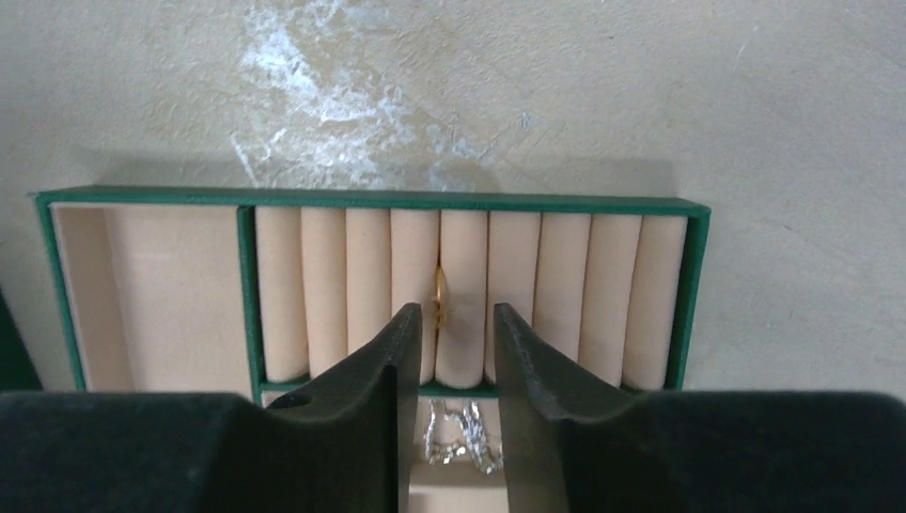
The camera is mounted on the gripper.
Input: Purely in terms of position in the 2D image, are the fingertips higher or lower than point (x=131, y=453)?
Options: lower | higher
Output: higher
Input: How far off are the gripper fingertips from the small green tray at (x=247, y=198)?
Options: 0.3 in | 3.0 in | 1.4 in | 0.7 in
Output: 3.0 in
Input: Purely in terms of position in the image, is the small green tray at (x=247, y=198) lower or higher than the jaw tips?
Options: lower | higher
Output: higher
